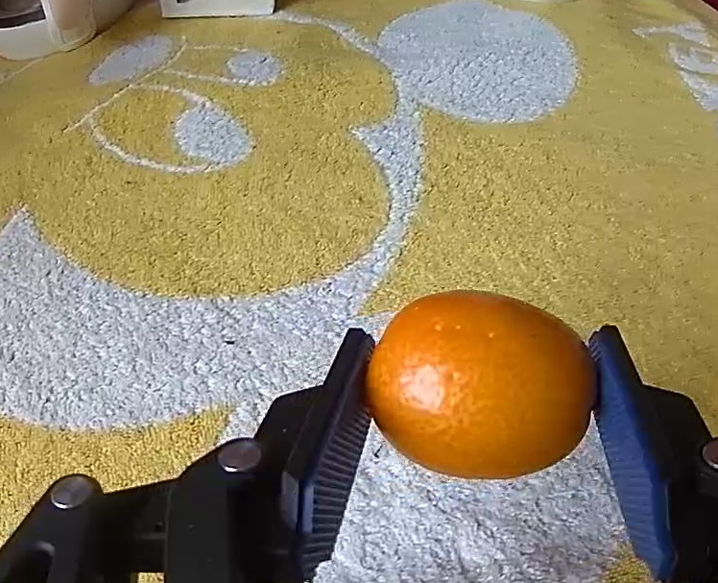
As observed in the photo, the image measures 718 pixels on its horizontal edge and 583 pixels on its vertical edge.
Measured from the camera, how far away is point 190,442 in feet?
0.680

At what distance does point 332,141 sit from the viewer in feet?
1.019

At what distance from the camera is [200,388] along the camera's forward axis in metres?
0.222

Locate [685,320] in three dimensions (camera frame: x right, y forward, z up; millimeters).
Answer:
(140, 228, -17)

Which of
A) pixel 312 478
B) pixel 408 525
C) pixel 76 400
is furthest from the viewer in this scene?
pixel 76 400

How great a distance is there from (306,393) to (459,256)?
165 millimetres

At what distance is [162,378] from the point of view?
8.82 inches

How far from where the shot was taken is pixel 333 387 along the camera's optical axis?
0.348 feet

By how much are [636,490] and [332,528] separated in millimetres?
47

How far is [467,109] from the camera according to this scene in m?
0.326

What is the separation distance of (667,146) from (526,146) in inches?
3.50

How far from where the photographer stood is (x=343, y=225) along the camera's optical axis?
10.72 inches

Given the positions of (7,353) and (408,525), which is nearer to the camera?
(408,525)

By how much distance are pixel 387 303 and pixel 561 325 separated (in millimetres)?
136

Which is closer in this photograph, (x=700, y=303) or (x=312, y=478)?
(x=312, y=478)

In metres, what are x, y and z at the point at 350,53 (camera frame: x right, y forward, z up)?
(-0.009, 0.360, 0.152)

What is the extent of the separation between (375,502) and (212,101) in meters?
0.240

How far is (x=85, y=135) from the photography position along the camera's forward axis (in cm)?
31.3

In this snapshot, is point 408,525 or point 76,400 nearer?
point 408,525

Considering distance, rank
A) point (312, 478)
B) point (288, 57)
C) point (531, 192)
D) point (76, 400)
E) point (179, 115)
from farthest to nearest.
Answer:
point (288, 57) > point (179, 115) > point (531, 192) > point (76, 400) > point (312, 478)

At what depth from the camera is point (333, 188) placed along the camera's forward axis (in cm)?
28.6

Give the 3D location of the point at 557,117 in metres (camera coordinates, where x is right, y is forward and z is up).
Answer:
(0.115, 0.320, 0.101)

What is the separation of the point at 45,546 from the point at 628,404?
0.308ft
